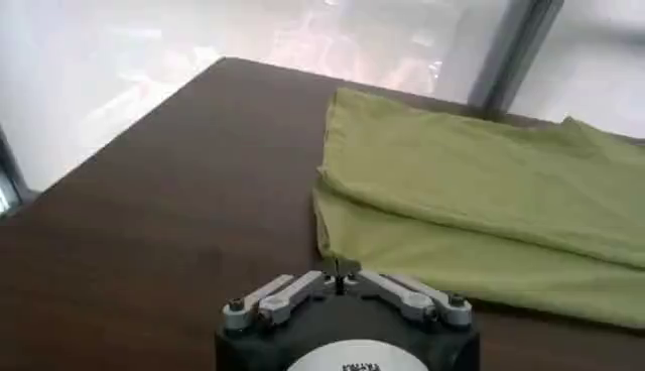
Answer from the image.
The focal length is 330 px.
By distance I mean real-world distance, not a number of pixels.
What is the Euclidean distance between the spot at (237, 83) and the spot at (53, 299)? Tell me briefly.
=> Roughly 37.8cm.
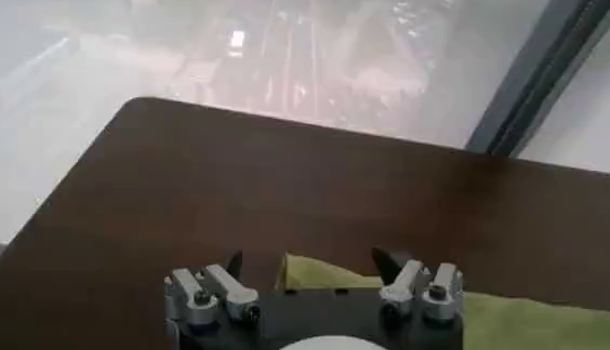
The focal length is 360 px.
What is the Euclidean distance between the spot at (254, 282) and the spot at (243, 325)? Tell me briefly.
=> Roughly 12.6cm.
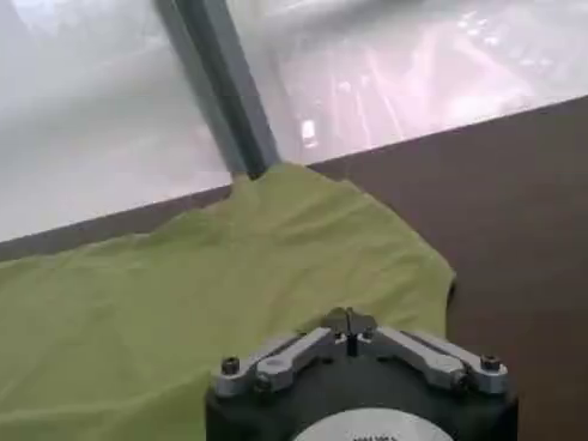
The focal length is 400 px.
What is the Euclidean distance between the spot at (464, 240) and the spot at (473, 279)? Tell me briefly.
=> Roughly 4.7cm.
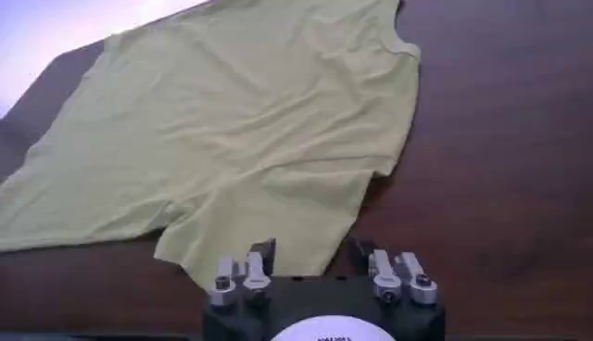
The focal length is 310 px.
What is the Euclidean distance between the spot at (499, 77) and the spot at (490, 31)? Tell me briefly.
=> Roughly 6.4cm.
